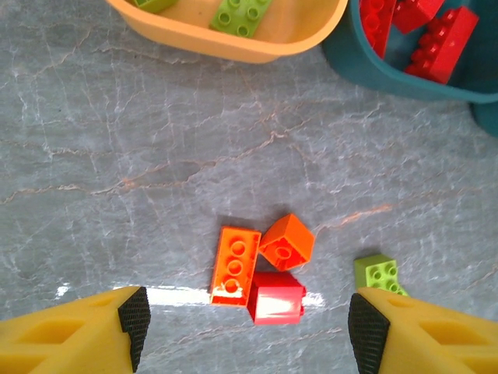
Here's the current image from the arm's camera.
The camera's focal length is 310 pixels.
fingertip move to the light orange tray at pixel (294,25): 0.03 m right, 0.08 m up, 0.21 m forward
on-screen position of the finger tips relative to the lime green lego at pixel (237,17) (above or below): below
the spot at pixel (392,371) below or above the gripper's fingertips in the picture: below
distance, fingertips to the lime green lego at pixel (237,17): 0.21 m
